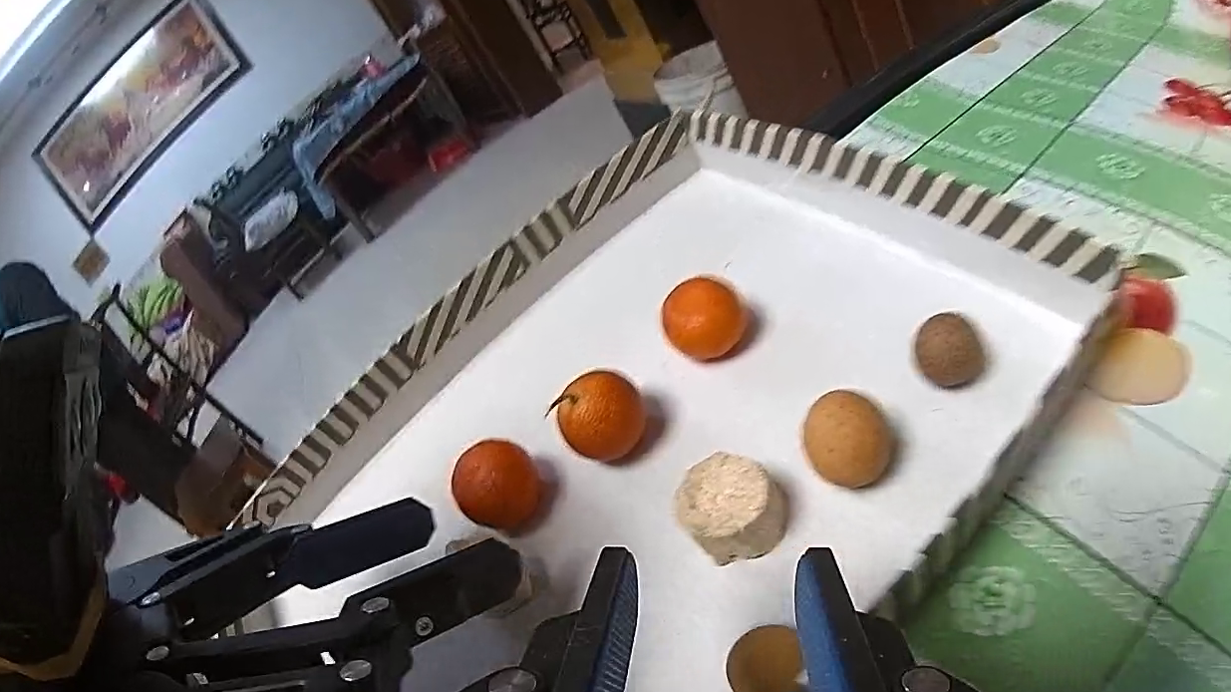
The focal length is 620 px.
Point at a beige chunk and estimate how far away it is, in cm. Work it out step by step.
Position in the image: (732, 507)
Endpoints: (692, 467), (774, 548)
Size in the image = sqrt((774 - 692)^2 + (548 - 467)^2) = 115 px
Actual size: about 3.4 cm
Depth = focal length * actual size / size in the image = 620 * 3.4 / 115 = 18.3 cm
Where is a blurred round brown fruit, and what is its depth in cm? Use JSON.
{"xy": [766, 667], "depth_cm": 14.5}
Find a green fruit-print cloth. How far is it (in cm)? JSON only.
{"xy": [1199, 502], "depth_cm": 13.2}
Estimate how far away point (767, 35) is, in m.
1.319
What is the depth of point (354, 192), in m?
3.142
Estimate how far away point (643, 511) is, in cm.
20.0
